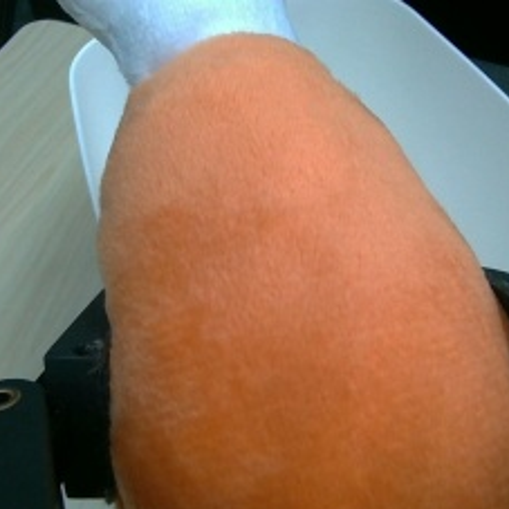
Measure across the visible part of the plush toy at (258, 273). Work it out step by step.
Actual span ≈ 5.6 cm
Edge pixels: (107, 290), (470, 251)
Span in the image = √((470 − 107)² + (290 − 251)²) = 365 px
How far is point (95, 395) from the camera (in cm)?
6.9
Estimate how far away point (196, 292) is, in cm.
6.5
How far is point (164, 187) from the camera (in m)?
0.069
